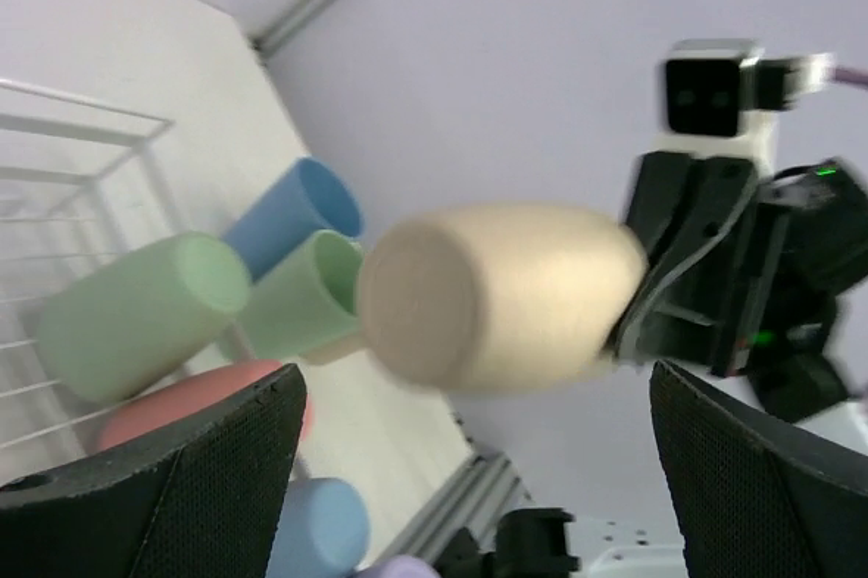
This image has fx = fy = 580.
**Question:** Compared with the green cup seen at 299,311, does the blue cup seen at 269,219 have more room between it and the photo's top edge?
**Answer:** No.

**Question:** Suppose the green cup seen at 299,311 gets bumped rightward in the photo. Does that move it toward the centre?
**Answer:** Yes.

